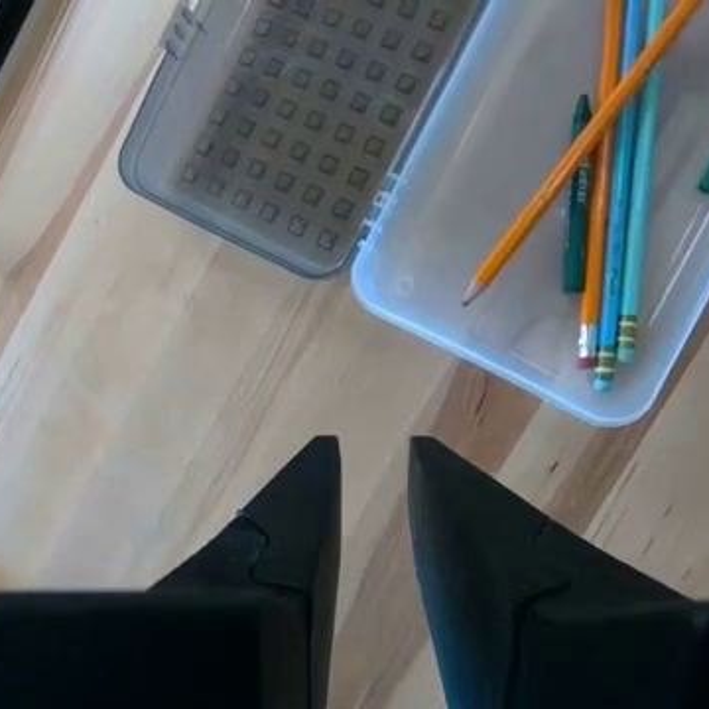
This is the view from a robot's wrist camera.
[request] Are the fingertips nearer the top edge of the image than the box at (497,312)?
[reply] No.
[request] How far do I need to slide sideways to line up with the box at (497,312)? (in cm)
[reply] I'd say 7 cm right.
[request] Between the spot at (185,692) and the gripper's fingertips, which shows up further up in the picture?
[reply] The gripper's fingertips are further up in the picture.
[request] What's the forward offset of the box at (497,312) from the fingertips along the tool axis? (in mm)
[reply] Still 187 mm.
